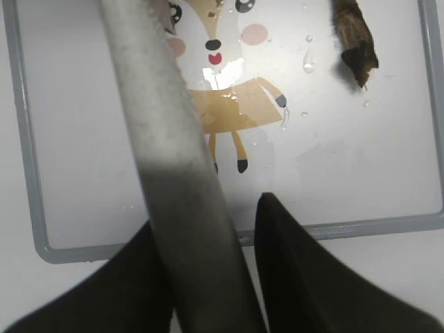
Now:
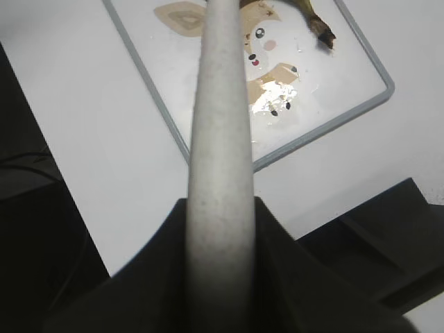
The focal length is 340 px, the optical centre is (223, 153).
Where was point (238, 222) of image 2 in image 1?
moved
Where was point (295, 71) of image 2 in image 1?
[283, 105]
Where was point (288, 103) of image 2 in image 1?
[244, 161]
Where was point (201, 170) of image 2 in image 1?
moved
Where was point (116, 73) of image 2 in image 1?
out of view
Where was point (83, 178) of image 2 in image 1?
out of view
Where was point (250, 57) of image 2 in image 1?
[208, 45]
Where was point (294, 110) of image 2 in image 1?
[252, 178]
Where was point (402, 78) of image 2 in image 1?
out of view
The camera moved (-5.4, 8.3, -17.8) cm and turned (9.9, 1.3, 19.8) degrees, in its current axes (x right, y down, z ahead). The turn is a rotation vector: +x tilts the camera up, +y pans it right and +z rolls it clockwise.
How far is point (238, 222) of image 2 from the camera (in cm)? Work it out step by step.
In image 1: it moved, so can't triangulate
Depth ~ 8.8 cm
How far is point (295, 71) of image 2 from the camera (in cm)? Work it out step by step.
In image 1: (283, 105)
Lens distortion: small
Corrected for the turn = (283, 105) rotated by (-9.9, -1.3, -19.8) degrees = (265, 147)
Shift in y = 147 - 71 = 76 px
Pixels from centre = 147 - 153 = -6 px
Depth = (focal length * move down - pixels from centre * move ahead) / shift = (340 * 8.3 - (-6) * (-17.8)) / 76 = (2822 - 106.8) / 76 = 2715.2 / 76 = 35.7 cm
